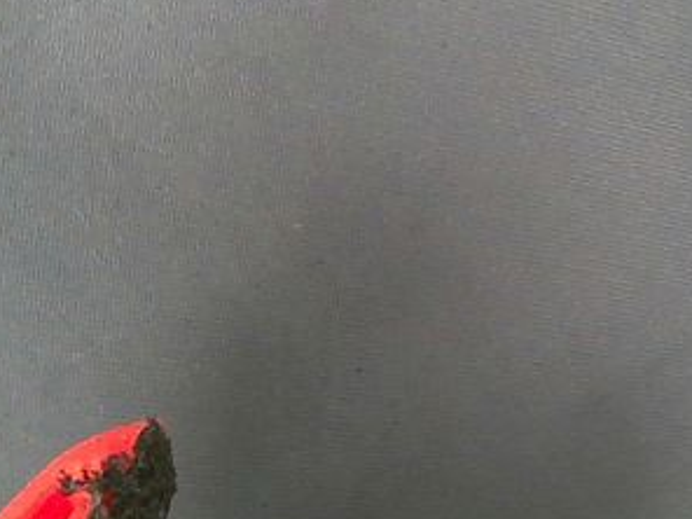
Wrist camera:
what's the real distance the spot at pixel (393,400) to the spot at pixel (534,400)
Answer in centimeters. 3.0 centimeters or so.
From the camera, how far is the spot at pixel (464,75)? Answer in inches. About 7.0 inches from the camera.
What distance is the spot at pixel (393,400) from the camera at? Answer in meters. Close to 0.186 meters.
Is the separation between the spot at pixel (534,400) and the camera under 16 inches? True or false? True.
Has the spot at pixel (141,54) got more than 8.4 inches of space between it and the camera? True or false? False.
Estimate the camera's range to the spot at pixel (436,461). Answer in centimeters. Maybe 18.9 centimeters.
